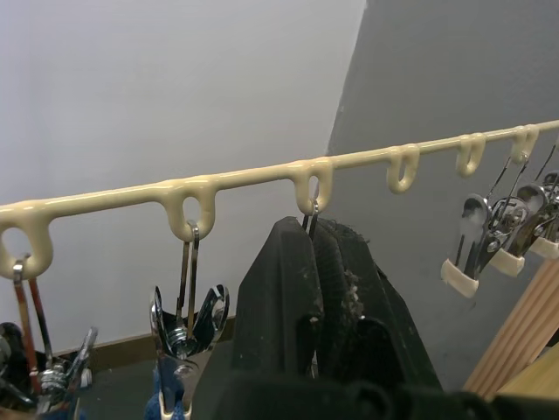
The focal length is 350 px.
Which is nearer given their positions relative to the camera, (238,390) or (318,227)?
(238,390)

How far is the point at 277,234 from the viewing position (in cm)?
8.6

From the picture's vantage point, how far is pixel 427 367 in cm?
6.3

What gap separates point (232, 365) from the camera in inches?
2.55

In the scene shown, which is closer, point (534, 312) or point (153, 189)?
point (153, 189)

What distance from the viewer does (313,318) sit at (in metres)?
0.064

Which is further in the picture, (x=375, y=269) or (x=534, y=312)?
(x=534, y=312)

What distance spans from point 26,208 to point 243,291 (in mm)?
64

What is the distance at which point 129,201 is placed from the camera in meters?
0.102

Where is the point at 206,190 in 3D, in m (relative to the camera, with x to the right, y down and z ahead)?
(-0.020, -0.005, 0.102)

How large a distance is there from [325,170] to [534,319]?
517 millimetres

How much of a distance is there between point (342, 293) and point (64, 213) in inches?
3.18

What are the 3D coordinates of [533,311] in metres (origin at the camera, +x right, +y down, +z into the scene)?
(0.363, 0.143, 0.473)

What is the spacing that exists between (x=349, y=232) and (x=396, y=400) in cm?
4.0

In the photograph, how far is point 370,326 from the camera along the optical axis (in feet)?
0.211

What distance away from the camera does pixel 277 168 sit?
0.108 meters

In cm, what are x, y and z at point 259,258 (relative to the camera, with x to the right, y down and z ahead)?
(-0.3, 1.2, 8.2)

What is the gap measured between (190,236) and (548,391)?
18.35 inches

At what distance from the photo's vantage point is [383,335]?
2.51 inches

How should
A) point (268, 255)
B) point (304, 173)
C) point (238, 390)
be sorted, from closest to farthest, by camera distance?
point (238, 390), point (268, 255), point (304, 173)

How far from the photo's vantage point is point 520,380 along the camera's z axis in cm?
38.8

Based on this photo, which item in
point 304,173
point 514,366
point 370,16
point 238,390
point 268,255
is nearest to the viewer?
point 238,390

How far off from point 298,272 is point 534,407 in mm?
44
